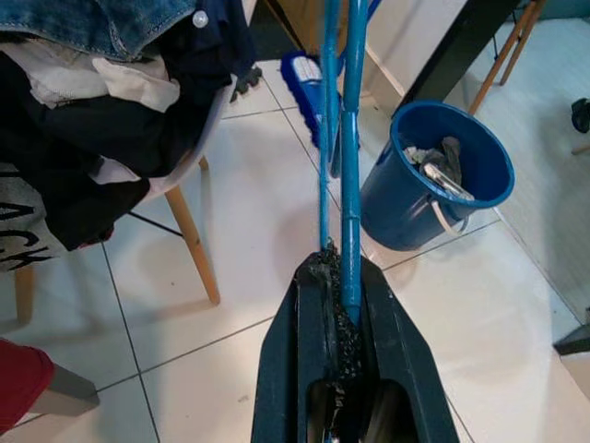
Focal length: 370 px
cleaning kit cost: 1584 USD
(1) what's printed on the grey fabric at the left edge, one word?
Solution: Letters
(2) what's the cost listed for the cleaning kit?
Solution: 1584 USD
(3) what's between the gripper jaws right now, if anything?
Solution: The jaws are around a blue pole.
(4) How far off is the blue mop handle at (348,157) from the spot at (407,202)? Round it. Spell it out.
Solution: thirty-two inches
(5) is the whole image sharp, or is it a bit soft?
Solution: It's a bit soft and grainy overall.
